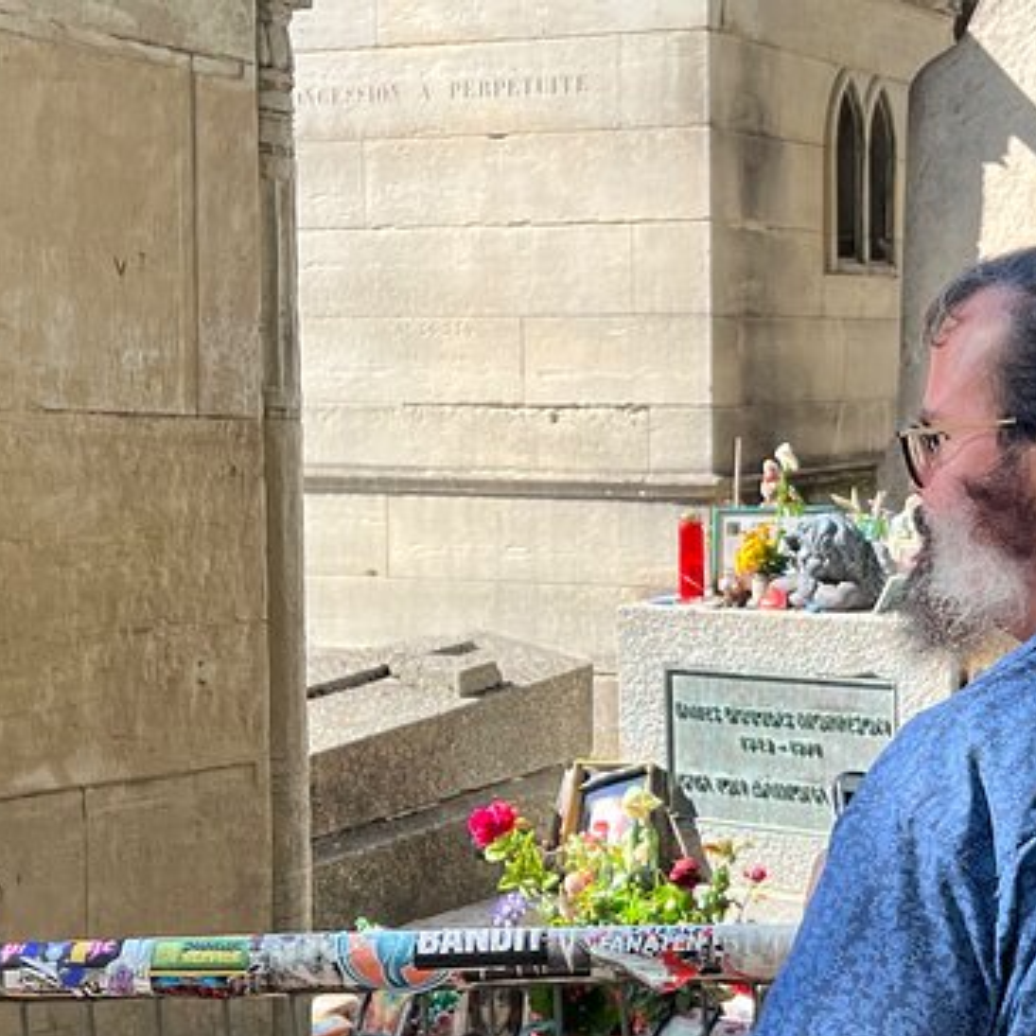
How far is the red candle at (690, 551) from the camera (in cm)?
968.0
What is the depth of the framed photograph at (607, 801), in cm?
705.5
